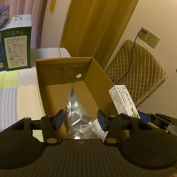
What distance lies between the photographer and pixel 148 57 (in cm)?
56.5

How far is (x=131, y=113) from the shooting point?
0.647ft

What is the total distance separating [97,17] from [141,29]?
1.045ft

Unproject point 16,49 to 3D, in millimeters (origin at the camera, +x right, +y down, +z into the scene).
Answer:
(-278, -152, 298)

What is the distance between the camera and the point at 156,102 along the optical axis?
61.1cm

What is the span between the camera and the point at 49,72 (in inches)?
12.95

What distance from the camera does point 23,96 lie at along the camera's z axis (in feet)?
1.020

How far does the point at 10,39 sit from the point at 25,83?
0.185 metres

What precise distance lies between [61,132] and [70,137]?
0.033 metres

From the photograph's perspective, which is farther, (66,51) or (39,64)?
(66,51)

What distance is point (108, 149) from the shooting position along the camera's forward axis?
0.053 m

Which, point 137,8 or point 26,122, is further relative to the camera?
point 137,8

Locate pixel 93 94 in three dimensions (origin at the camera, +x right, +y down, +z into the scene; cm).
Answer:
(2.1, 2.5, 41.1)

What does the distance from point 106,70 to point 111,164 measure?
0.858 m

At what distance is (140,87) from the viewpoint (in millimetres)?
629

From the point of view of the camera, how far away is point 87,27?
0.561m

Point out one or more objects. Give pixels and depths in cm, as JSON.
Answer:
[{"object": "green carton", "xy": [16, 47], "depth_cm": 29.2}, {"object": "silver foil bag", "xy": [74, 111], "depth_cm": 34.8}, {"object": "ointment box", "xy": [122, 100], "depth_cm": 20.7}, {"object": "open cardboard box", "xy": [63, 59], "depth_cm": 31.5}]

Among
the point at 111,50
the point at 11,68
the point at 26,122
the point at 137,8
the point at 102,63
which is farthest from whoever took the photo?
the point at 102,63
